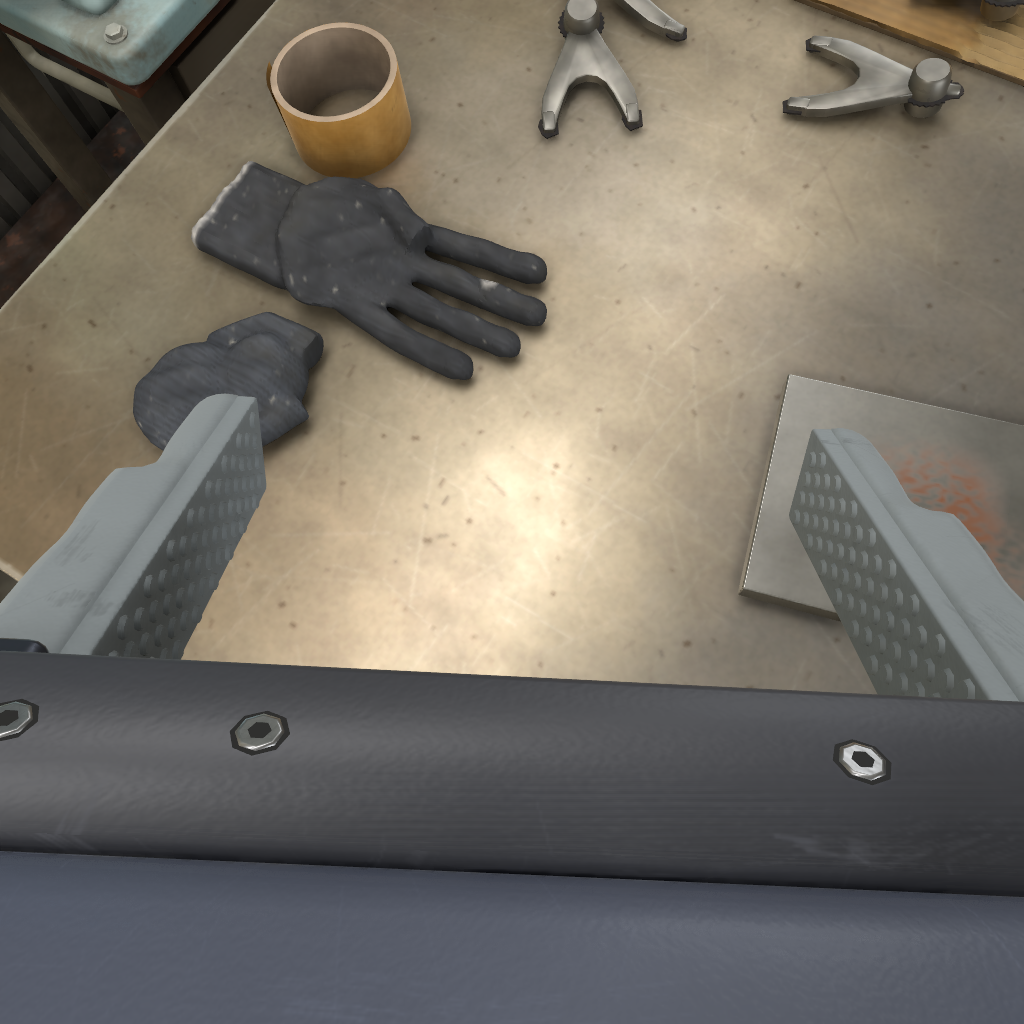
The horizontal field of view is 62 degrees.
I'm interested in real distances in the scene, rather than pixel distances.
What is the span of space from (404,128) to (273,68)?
0.243 feet

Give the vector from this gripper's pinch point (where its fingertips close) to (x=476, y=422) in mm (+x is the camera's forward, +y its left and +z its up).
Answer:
(259, 22, 34)

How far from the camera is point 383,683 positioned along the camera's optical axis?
0.076 metres

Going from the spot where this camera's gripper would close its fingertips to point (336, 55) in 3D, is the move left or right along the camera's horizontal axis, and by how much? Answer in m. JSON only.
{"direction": "left", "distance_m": 0.102}

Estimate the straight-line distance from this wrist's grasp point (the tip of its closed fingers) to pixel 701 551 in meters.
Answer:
0.246

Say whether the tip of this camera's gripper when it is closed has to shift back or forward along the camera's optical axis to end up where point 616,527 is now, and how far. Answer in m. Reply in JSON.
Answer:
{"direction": "forward", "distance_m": 0.236}

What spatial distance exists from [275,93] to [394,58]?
6.5 cm

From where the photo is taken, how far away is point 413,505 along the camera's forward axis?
16.16 inches

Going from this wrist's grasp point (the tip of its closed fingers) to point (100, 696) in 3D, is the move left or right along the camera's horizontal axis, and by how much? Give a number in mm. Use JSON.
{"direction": "left", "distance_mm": 39}

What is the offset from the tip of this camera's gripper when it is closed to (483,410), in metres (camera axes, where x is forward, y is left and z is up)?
(0.261, 0.018, 0.040)

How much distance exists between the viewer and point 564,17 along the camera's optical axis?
481 millimetres

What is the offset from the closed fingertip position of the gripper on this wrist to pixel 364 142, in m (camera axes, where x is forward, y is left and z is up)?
(0.293, 0.083, 0.188)

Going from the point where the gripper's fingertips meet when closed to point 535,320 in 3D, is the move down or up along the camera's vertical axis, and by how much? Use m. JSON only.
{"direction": "up", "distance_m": 0.086}

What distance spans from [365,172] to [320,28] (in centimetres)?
7.7

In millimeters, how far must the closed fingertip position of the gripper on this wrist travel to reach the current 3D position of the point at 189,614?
69

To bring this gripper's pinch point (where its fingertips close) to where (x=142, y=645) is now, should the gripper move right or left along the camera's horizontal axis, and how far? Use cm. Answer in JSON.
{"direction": "left", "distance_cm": 5.2}

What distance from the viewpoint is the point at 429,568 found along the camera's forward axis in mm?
399

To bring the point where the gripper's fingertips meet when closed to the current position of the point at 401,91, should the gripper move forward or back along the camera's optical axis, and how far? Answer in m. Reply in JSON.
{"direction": "forward", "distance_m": 0.296}

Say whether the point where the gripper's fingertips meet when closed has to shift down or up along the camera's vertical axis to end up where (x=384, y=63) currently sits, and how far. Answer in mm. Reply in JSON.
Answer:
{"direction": "up", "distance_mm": 237}

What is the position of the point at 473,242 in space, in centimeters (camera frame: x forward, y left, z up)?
(44.1, 2.0, 14.0)
